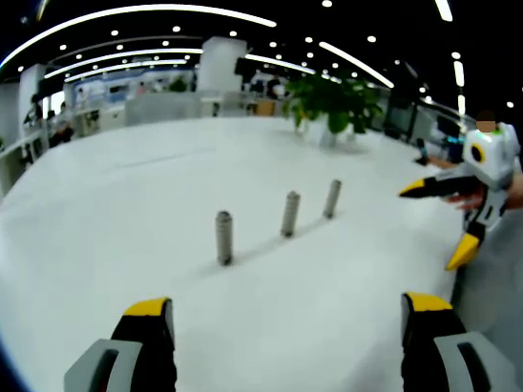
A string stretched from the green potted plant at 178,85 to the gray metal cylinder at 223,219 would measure 304.0 cm.
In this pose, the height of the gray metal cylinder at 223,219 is 5.7 cm.
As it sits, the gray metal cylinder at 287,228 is 5.5 cm tall.
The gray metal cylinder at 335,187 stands 5.1 cm high.
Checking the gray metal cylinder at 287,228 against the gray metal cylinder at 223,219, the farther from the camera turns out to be the gray metal cylinder at 287,228.
